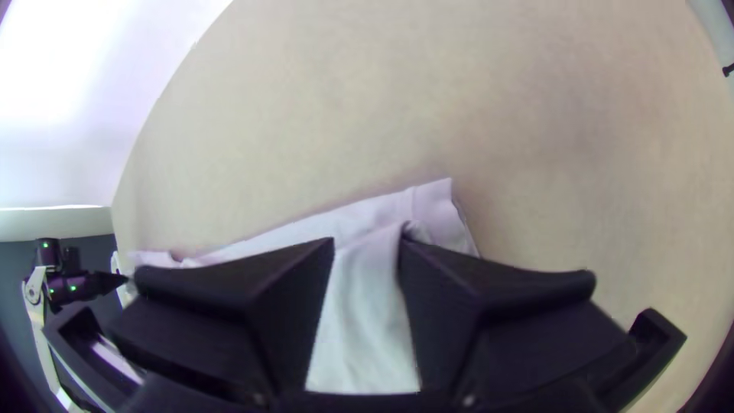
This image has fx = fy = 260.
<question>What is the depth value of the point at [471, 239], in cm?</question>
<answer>13.7 centimetres.</answer>
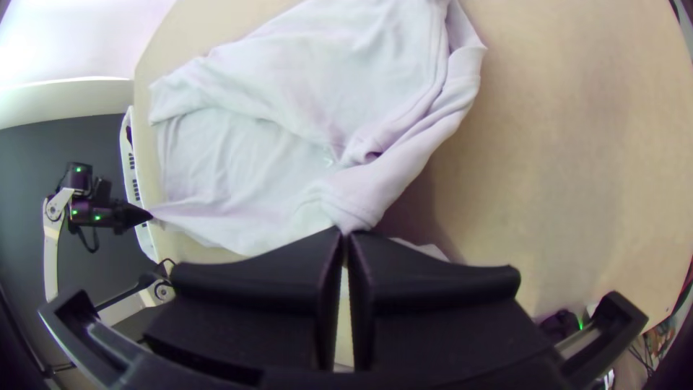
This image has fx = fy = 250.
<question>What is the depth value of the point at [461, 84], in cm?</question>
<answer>14.6 centimetres.</answer>
